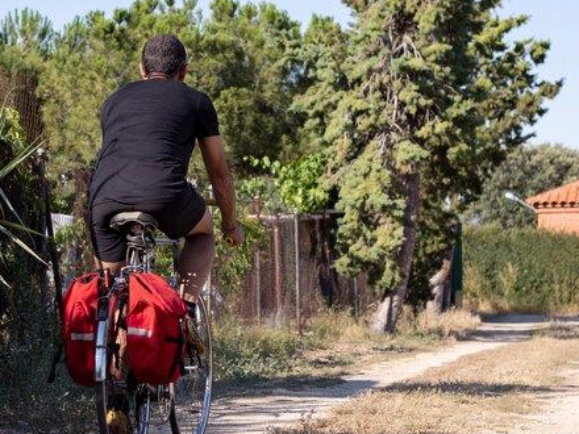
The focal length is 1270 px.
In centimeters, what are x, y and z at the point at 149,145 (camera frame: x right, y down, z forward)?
(-64, -33, 582)

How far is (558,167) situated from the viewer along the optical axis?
71358 millimetres

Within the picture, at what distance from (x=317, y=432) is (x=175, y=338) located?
1718mm

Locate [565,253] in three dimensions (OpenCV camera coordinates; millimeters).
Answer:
(7499, 984, 34666)

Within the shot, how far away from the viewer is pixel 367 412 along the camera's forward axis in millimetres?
8202

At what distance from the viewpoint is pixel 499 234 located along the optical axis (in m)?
35.9

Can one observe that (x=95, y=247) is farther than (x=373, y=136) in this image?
No

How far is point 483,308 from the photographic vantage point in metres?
33.6

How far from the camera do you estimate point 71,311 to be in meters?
5.53

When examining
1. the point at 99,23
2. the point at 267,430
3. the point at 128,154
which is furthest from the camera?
the point at 99,23

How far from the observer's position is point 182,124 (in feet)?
19.5

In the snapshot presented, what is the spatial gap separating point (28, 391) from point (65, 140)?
21.1 metres

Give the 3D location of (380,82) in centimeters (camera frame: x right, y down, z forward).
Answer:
(140, -206, 1943)

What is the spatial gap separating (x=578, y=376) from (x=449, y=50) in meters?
7.90

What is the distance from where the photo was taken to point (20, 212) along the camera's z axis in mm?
9156

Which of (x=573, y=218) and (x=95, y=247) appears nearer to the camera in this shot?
(x=95, y=247)

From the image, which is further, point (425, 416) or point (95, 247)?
point (425, 416)

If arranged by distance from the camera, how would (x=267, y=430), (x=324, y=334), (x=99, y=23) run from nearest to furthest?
1. (x=267, y=430)
2. (x=324, y=334)
3. (x=99, y=23)

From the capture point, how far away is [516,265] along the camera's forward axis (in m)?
35.2

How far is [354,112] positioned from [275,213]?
230 centimetres

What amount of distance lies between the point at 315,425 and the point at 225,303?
26.7 feet

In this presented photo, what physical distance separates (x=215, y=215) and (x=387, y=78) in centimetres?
525

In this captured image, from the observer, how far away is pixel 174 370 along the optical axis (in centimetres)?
570
